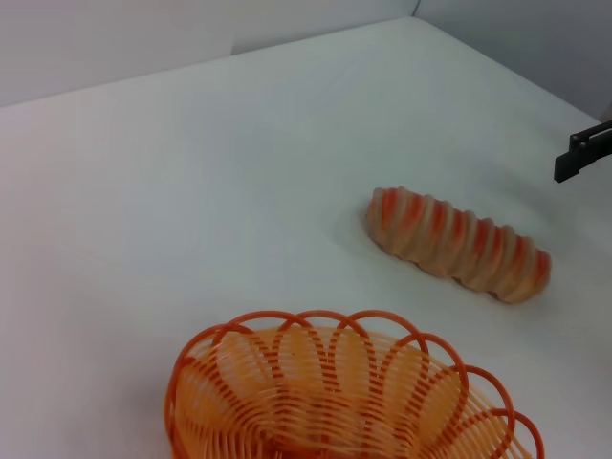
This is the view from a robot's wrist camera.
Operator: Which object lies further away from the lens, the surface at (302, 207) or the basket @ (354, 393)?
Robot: The surface at (302, 207).
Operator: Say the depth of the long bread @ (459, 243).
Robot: 40.9 cm.
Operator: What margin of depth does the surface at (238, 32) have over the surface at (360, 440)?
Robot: 28.0 cm.
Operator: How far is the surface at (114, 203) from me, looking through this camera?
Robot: 38.6 cm.
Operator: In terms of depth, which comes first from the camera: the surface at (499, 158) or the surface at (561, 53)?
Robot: The surface at (499, 158).
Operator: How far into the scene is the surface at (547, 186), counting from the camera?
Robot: 58.3 cm.
